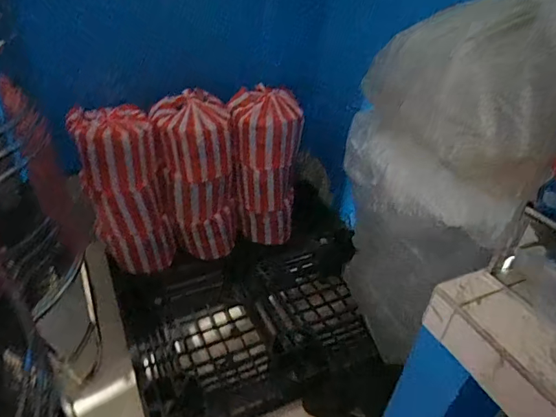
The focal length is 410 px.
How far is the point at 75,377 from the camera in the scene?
1.327m

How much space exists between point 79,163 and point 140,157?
207 mm

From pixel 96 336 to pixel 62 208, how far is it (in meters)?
0.473

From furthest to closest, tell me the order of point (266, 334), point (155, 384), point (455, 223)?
point (266, 334) → point (155, 384) → point (455, 223)

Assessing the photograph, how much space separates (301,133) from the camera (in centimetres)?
162.4

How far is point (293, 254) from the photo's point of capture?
1.857 meters

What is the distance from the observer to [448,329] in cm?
76.4

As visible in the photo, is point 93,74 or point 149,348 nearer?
point 149,348

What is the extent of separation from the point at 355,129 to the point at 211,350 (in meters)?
0.892

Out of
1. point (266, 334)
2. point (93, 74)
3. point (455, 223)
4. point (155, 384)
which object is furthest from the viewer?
point (93, 74)

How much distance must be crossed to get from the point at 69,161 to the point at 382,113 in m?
1.008

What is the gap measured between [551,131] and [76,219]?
1366 millimetres

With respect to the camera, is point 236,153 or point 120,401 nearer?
point 120,401

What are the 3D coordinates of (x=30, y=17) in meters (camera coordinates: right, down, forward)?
(-0.913, -0.706, 1.451)

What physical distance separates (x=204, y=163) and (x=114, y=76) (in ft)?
1.944

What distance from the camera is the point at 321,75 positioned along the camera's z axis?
1.298 m

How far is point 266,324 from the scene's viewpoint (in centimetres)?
155.0

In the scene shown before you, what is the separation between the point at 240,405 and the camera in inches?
53.31

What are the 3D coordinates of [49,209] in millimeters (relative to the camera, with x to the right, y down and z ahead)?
(-781, 3, 1348)

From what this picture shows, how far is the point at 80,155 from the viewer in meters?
1.366

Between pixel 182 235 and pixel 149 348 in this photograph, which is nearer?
pixel 149 348

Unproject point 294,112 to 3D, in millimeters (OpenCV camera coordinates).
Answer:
(59, -363, 1565)

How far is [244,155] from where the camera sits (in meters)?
1.607
